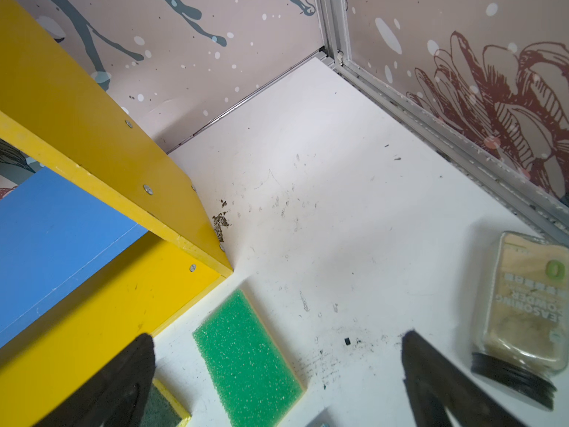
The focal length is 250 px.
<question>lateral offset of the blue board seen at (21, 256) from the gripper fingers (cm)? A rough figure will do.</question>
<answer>left 24 centimetres</answer>
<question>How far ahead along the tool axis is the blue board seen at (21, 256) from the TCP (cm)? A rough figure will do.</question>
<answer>13 centimetres</answer>
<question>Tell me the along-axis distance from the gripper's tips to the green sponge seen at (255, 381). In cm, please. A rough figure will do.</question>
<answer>8 centimetres</answer>
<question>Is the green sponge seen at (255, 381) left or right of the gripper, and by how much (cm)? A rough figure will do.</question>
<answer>left 2 centimetres</answer>
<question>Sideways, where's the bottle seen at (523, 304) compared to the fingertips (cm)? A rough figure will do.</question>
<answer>right 17 centimetres</answer>
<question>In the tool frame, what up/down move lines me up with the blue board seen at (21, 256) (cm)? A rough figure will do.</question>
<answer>down 6 centimetres</answer>
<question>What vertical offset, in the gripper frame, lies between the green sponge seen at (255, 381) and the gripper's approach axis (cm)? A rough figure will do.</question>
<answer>down 16 centimetres</answer>
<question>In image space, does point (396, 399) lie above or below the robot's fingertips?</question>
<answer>below</answer>
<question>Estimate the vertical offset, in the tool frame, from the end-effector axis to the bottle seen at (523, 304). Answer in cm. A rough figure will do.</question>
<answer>down 5 centimetres</answer>
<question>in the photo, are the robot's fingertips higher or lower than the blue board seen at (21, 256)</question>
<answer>lower</answer>
